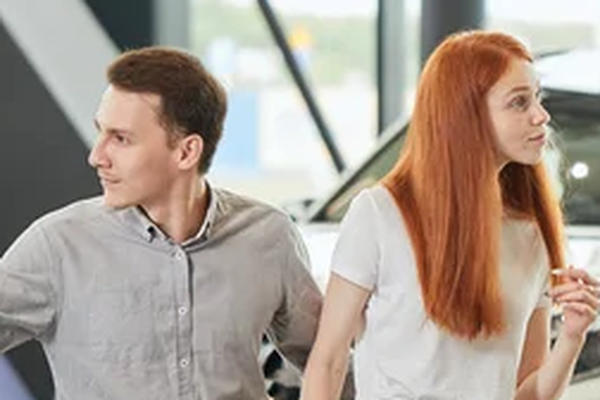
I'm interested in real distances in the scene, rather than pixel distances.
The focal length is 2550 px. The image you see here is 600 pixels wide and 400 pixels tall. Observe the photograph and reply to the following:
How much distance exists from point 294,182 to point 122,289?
8.83 metres

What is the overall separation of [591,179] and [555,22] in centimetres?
433

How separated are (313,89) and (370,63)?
0.33 m

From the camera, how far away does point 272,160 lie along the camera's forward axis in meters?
13.2

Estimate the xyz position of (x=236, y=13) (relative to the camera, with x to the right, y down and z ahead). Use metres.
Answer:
(-0.32, -0.96, 13.20)

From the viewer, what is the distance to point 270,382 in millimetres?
7416

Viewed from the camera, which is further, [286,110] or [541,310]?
[286,110]

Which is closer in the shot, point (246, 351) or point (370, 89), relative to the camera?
point (246, 351)

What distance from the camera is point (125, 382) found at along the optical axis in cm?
430

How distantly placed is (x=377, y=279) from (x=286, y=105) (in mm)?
8637

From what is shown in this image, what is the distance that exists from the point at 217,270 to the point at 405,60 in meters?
8.68

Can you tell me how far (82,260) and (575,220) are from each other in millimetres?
4047

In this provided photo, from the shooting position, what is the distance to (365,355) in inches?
181

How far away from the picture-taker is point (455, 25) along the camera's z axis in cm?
1187

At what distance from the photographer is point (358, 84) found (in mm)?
13074

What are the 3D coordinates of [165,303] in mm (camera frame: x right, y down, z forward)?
(-227, 175, 4325)

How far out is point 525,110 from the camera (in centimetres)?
453

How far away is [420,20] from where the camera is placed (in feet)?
40.6

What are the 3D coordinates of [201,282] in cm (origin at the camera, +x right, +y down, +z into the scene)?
(-17, 14, 436)

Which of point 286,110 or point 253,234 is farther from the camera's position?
point 286,110

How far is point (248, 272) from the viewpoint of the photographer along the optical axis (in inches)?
174
